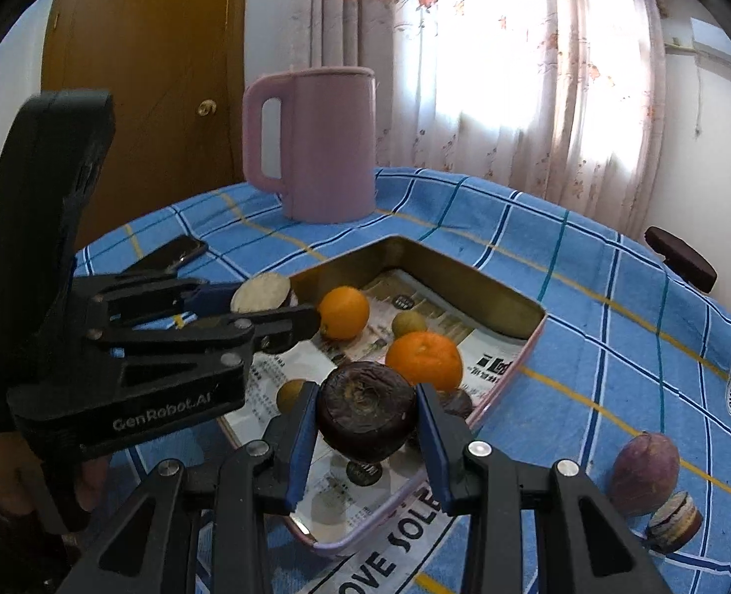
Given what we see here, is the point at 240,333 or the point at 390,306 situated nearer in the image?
the point at 240,333

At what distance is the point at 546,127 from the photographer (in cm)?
97.9

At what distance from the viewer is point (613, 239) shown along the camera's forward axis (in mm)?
274

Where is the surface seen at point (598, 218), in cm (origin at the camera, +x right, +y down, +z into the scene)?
(143.8, -50.6, 143.1)

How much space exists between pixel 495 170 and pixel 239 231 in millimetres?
1095

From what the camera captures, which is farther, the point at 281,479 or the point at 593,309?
the point at 593,309

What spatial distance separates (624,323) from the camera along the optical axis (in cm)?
23.1

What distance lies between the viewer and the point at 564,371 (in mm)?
191

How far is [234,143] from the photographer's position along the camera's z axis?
88.2 centimetres

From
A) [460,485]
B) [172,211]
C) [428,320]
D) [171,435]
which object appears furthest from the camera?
[172,211]

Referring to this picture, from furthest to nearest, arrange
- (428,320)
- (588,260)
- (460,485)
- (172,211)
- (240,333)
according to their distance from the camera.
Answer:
1. (172,211)
2. (588,260)
3. (428,320)
4. (240,333)
5. (460,485)

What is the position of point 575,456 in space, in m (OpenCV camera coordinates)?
(0.130, 0.096, 0.135)

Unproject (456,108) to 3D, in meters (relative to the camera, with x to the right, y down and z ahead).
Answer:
(0.335, -0.707, 0.936)

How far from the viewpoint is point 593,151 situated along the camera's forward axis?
3.765 ft

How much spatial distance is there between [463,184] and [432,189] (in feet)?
0.152

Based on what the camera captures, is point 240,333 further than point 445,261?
No

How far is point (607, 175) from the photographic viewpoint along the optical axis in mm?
1280

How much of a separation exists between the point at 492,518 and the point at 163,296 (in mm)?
162

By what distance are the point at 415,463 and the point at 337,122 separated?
0.361 metres

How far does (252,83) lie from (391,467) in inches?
15.72

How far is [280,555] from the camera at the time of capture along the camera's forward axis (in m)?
0.099

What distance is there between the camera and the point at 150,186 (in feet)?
2.499

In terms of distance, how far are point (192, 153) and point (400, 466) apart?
105.6 centimetres
